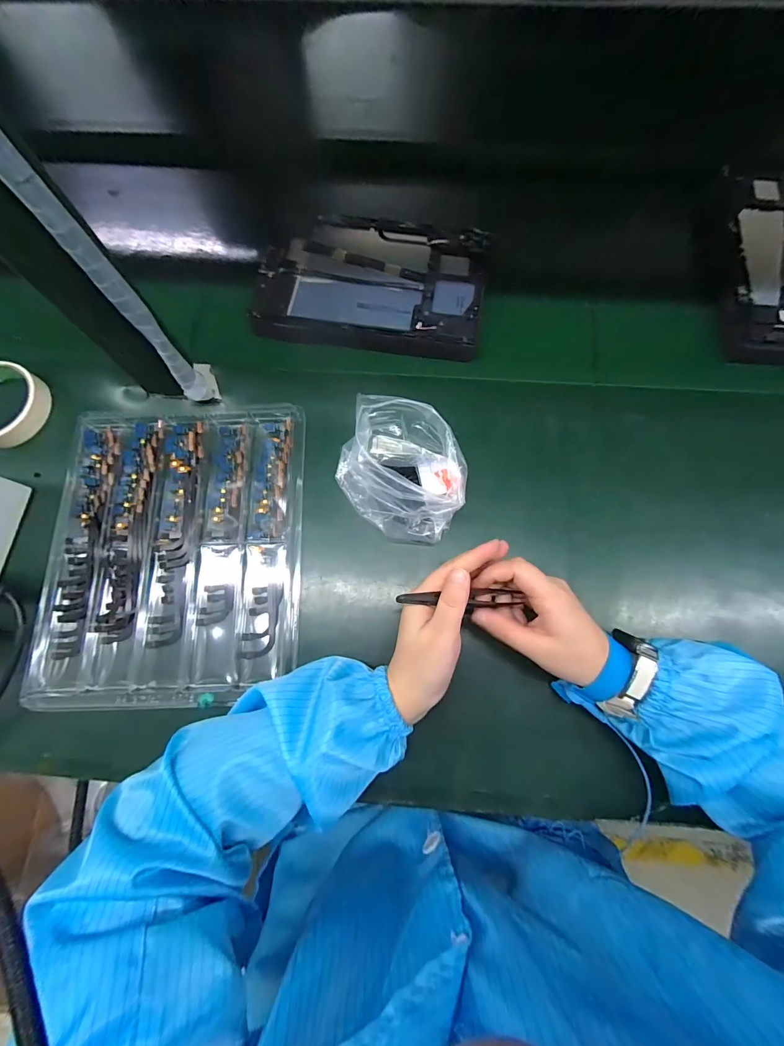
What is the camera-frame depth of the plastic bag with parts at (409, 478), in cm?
34.5
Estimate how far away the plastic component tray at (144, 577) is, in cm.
34.8
